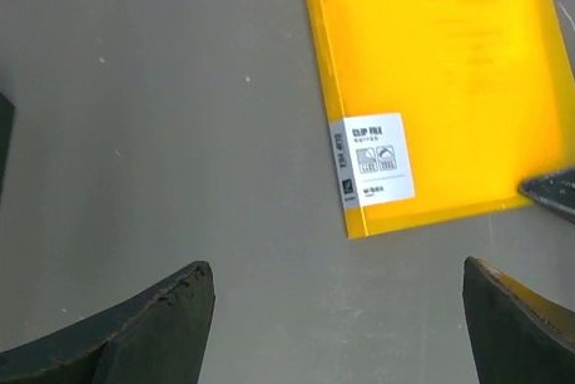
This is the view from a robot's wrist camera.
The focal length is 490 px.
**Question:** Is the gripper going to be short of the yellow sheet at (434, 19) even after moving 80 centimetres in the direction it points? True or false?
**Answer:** False.

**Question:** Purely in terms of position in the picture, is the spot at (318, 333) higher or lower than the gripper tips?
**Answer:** Lower.

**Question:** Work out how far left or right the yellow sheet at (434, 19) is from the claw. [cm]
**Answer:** right by 8.6

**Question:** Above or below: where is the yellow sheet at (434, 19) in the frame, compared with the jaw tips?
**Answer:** Above.

